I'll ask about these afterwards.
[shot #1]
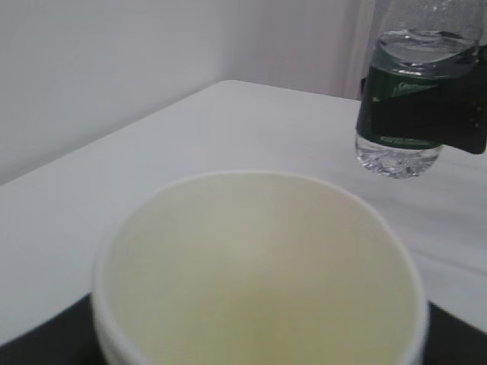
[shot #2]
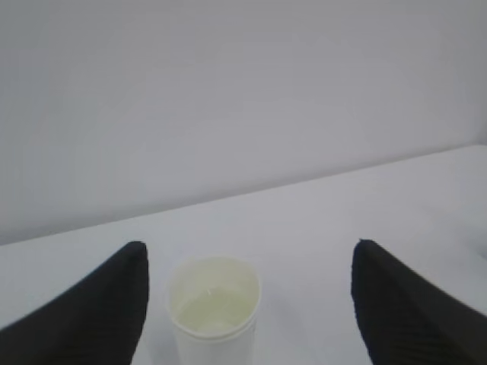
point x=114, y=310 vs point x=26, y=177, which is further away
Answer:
point x=26, y=177
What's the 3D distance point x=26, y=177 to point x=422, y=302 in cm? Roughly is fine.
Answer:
50 centimeters
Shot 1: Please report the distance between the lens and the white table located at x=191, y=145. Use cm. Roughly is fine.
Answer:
47 centimeters
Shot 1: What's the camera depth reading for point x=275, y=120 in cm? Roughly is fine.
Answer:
54 centimeters
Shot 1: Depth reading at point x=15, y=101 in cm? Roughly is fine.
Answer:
38 centimeters
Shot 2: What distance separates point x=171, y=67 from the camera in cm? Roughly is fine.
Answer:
46 centimeters
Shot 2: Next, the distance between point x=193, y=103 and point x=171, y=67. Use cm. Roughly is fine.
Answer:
6 centimeters
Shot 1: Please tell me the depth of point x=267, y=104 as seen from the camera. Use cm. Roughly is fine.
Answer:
61 centimeters
